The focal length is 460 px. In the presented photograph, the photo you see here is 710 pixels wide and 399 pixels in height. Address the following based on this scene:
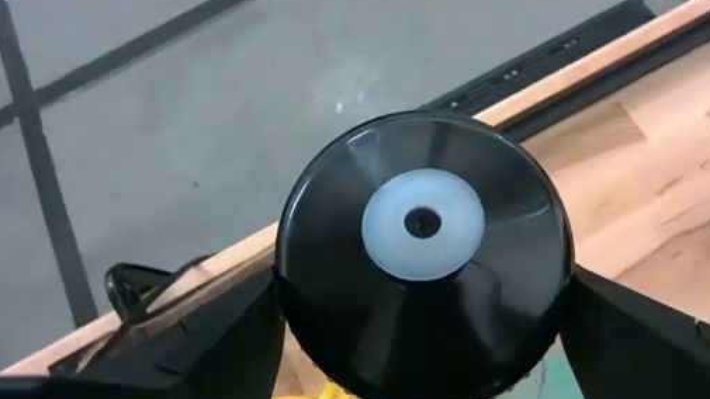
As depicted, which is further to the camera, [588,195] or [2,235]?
[2,235]

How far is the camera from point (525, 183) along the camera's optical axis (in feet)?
0.318

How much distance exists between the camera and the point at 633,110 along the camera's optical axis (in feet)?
1.240

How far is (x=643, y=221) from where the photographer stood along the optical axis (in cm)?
35.3

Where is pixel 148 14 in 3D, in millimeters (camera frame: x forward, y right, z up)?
(1618, -713, 640)

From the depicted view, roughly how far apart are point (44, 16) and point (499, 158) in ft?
6.826

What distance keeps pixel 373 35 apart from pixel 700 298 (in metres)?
1.270

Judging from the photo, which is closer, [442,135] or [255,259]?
[442,135]

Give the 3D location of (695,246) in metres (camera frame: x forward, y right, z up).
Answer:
(0.340, 0.269, -0.037)

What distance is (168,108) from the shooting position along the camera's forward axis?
4.898 feet

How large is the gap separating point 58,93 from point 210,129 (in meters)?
0.590

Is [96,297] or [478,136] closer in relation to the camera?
[478,136]

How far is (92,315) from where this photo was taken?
134.7 centimetres

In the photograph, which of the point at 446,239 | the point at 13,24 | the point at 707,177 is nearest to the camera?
the point at 446,239

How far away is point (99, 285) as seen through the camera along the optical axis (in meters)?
1.367

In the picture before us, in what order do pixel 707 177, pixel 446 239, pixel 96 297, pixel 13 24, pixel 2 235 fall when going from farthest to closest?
pixel 13 24
pixel 2 235
pixel 96 297
pixel 707 177
pixel 446 239

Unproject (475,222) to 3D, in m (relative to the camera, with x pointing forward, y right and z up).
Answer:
(0.089, 0.024, -0.005)

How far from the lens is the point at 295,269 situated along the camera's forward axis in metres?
0.098

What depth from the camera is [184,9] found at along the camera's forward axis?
1593mm

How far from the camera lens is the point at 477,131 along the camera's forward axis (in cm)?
10.0

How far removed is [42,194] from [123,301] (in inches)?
54.52

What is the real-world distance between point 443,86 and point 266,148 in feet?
1.841

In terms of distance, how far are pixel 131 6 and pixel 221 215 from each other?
34.44 inches
